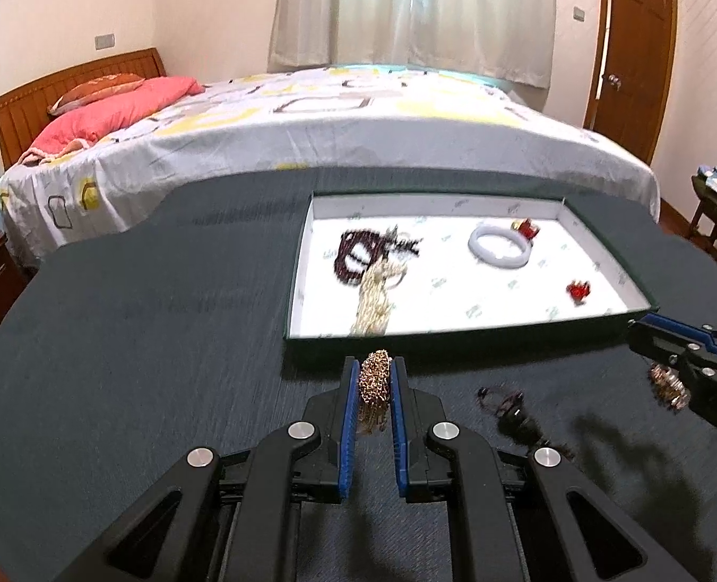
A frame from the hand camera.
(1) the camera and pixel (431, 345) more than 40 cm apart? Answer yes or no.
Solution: No
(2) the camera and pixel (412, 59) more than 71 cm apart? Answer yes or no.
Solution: Yes
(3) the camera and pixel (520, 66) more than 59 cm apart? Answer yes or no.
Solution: Yes
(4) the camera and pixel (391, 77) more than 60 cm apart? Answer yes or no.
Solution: Yes
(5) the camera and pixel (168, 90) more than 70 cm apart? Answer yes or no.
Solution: Yes
